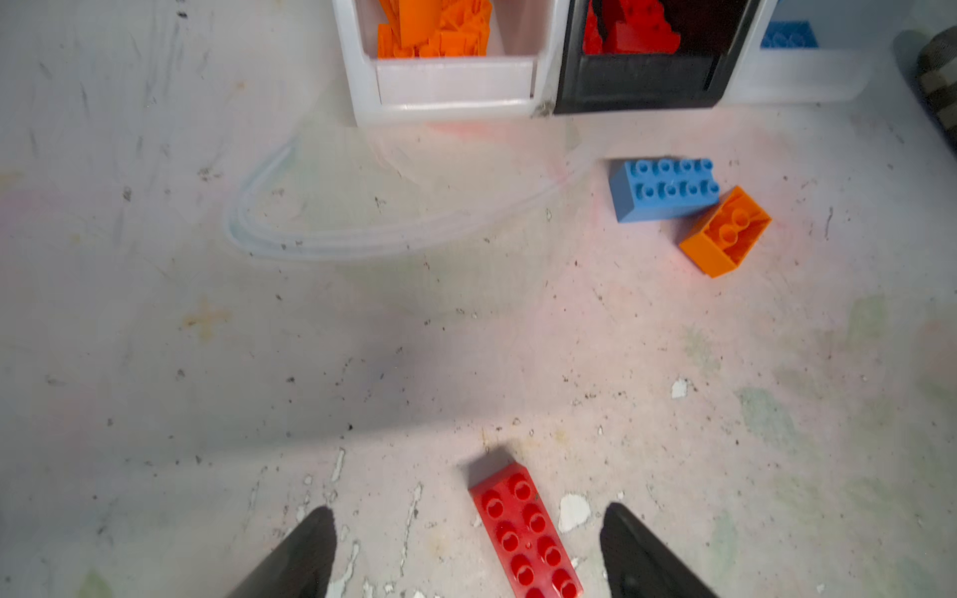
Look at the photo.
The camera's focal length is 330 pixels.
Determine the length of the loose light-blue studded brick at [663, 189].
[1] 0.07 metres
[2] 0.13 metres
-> [1]
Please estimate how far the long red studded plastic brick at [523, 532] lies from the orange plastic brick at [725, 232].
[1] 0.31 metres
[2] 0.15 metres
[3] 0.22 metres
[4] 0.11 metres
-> [3]
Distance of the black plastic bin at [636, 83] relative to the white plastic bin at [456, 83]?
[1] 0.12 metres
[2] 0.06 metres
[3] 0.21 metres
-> [1]
